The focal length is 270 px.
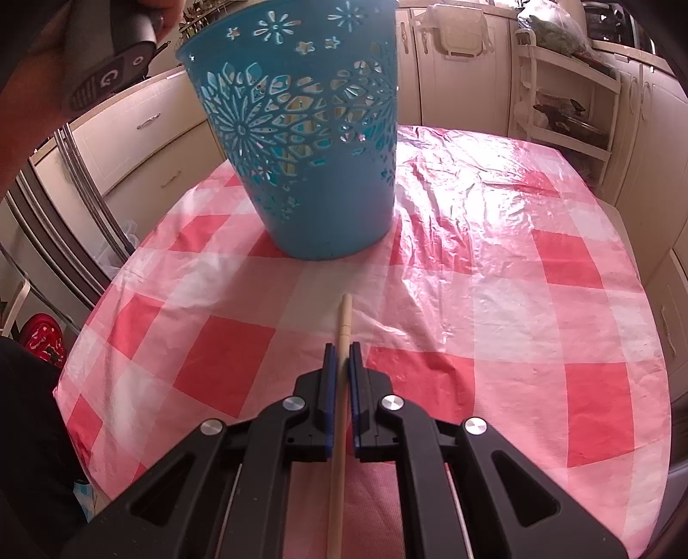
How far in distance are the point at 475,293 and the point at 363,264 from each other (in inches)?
2.85

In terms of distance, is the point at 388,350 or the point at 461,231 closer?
the point at 388,350

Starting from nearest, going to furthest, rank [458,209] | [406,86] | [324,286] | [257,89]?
1. [257,89]
2. [324,286]
3. [458,209]
4. [406,86]

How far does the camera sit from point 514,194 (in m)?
0.196

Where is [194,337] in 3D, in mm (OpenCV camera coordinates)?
(-98, 33, 153)

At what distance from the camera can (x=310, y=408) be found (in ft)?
0.259

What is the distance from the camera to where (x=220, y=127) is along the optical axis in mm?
110

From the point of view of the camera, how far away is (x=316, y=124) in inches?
4.07

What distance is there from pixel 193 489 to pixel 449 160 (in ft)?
1.035

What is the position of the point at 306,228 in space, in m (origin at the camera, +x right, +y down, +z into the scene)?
(-0.022, -0.036, 0.157)

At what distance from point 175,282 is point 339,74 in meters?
0.197

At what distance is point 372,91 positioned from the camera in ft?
0.330

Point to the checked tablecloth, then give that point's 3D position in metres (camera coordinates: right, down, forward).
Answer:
(495, 280), at (0.093, -0.005, 0.144)

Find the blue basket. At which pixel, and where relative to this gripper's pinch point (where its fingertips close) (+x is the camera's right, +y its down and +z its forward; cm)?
(310,142), offset (-1.7, -10.5, -1.9)

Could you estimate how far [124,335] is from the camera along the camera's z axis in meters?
0.162

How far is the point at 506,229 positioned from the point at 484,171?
0.096 metres

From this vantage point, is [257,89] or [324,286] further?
[324,286]

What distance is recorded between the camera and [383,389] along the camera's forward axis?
0.090 meters

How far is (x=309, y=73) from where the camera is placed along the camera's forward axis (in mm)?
82
